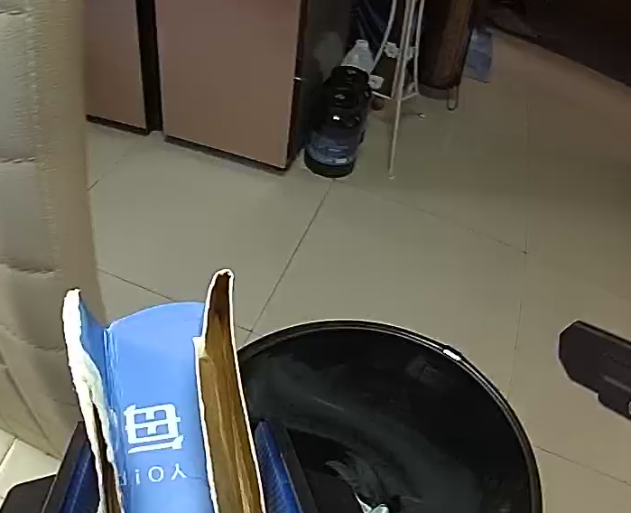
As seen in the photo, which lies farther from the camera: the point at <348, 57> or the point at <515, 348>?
point at <348, 57>

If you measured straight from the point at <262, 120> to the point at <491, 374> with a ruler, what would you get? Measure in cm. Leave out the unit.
85

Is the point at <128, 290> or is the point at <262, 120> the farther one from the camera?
point at <262, 120>

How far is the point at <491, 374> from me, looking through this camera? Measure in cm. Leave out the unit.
121

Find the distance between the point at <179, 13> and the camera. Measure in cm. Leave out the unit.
128

